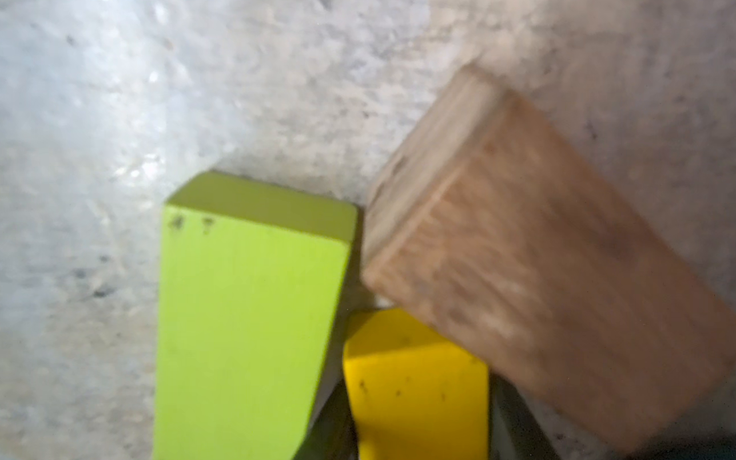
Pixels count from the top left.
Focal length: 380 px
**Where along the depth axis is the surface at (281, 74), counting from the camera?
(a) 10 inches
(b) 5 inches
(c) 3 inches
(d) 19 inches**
(c)

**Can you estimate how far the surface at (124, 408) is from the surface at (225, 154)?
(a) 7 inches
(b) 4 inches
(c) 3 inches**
(c)

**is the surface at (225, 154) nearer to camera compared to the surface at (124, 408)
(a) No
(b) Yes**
(b)

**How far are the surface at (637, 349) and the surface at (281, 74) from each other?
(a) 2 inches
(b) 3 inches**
(b)

